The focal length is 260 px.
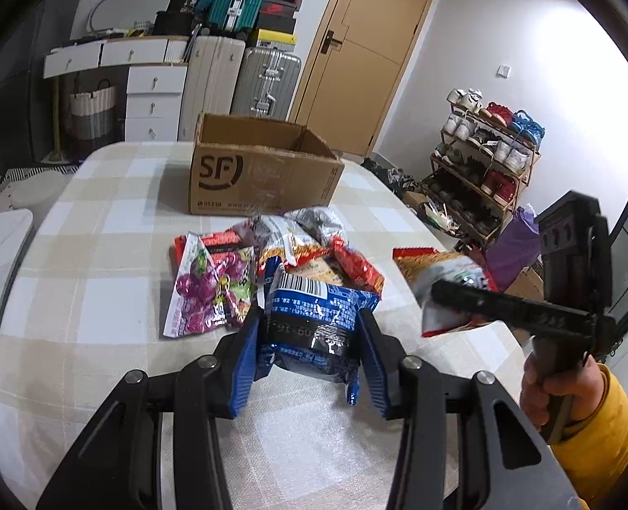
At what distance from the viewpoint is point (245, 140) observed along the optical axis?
0.43m

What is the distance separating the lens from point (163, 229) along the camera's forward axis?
29.8 centimetres

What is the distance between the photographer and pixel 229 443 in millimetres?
154

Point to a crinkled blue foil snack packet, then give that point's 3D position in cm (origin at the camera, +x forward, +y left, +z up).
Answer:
(313, 319), at (10.9, 0.0, -2.8)

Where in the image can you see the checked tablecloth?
[89,302]

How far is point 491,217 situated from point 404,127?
4.448 ft

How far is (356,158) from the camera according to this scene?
2508 millimetres

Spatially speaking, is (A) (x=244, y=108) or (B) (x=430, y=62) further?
(B) (x=430, y=62)

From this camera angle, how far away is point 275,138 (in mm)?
447

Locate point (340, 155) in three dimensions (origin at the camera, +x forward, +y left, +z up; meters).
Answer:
(2.410, -0.271, 0.992)

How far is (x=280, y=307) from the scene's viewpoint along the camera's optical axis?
0.370 ft

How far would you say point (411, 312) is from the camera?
1.071 feet

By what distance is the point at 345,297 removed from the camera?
0.396 feet

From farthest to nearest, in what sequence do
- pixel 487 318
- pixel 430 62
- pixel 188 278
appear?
pixel 430 62 > pixel 188 278 > pixel 487 318

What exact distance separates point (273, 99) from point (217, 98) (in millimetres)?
350

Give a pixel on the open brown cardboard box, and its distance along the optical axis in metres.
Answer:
[259, 178], 0.331 metres

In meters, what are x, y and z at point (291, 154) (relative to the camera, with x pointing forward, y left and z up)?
(0.323, 0.030, 0.134)

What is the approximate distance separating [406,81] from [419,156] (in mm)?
911

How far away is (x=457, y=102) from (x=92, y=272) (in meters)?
2.14

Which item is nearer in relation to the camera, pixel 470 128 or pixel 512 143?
pixel 512 143
